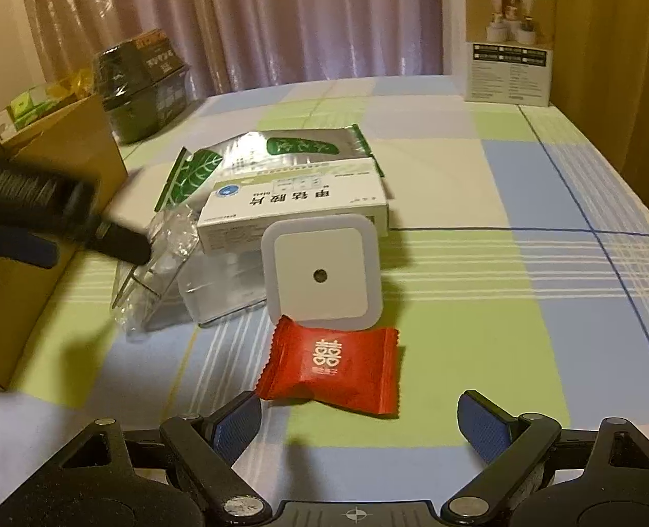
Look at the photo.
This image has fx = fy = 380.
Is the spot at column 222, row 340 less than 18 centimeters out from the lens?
nope
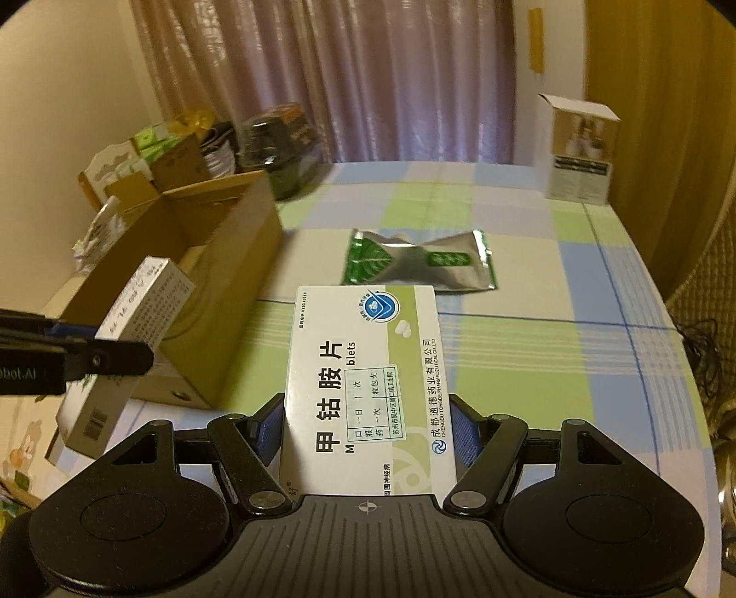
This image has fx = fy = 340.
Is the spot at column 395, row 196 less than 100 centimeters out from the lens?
yep
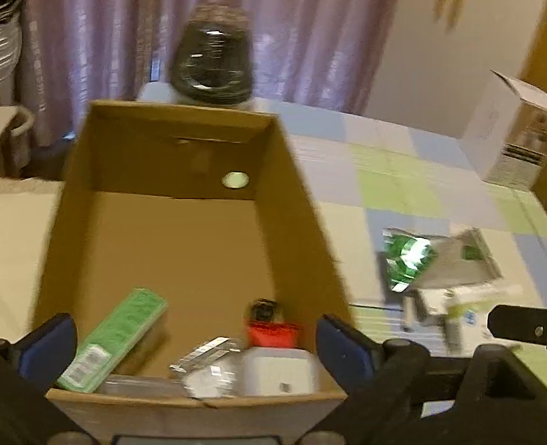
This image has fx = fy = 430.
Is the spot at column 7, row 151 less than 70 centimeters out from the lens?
nope
